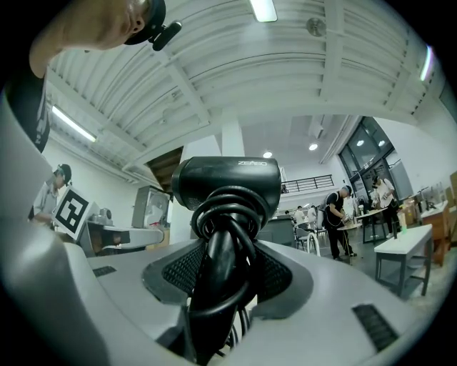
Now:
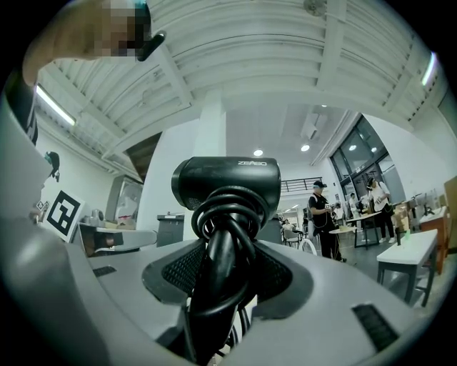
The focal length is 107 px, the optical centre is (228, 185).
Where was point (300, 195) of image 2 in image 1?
[310, 194]
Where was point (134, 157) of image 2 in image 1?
[154, 168]
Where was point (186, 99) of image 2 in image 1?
[205, 117]
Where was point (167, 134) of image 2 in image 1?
[188, 148]
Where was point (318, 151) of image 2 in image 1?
[326, 149]
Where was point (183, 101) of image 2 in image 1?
[201, 119]
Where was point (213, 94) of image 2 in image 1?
[229, 113]
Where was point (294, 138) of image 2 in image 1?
[302, 137]
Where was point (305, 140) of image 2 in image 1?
[313, 139]
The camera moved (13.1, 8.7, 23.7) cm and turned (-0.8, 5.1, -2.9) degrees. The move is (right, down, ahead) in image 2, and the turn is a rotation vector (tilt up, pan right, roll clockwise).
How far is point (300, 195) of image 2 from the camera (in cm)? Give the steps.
Match in image 1: (310, 194)
Lens distortion: too large to triangulate
Depth ≈ 541.8 cm
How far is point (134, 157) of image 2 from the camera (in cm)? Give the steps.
Match in image 1: (154, 168)
Lens distortion: too large to triangulate
Depth ≈ 197.7 cm
